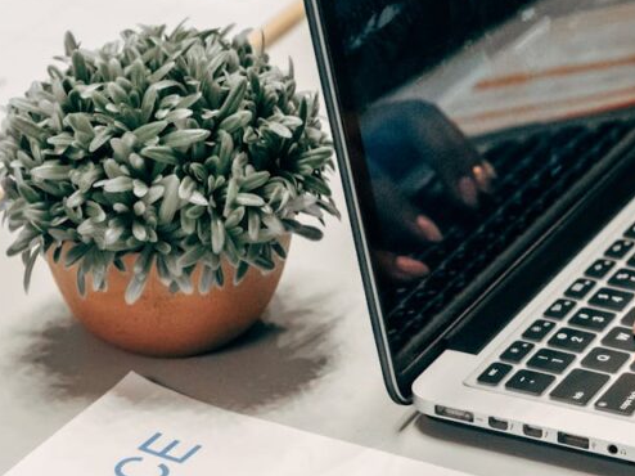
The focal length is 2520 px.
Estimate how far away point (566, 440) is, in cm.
101.6
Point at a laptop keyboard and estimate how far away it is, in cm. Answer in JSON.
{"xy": [618, 297], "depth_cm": 109.0}
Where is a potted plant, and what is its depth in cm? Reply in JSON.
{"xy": [162, 183], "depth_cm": 103.3}
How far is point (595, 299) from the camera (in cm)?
108.9
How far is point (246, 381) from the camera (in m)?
1.089
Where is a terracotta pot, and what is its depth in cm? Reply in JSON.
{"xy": [169, 309], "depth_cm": 107.8}
